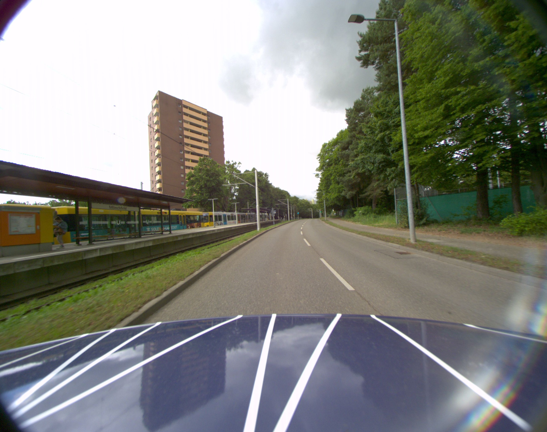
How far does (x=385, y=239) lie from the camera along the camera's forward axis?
10.3m

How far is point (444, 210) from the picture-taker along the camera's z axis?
1351 cm

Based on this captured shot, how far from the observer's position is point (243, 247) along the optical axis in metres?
10.4

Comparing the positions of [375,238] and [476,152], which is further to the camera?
[375,238]

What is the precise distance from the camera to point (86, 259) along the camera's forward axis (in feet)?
25.1

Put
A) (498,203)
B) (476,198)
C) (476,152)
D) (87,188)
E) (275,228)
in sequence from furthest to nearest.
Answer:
(275,228)
(476,198)
(498,203)
(87,188)
(476,152)

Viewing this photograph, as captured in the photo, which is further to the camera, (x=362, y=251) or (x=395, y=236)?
(x=395, y=236)

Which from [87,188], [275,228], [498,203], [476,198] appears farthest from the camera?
[275,228]

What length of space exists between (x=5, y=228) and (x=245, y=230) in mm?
25082

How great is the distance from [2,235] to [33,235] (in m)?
0.82

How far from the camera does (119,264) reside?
32.0ft

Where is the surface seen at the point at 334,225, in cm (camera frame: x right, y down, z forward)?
(714, 86, 2280)

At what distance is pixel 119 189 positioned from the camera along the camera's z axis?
1052cm

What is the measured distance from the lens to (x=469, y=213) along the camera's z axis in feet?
41.0

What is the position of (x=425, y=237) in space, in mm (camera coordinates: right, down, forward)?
(7911, 998, 10048)

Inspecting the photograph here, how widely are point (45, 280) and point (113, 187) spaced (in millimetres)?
5045

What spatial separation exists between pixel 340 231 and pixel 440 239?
8.79m

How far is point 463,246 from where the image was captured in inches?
295

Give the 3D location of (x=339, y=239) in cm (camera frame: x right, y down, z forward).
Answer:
(412, 139, 1218)

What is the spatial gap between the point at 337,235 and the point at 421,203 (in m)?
5.86

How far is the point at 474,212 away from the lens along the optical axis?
40.5ft

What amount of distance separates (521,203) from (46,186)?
77.9 feet

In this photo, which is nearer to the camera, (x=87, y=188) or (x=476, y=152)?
(x=476, y=152)
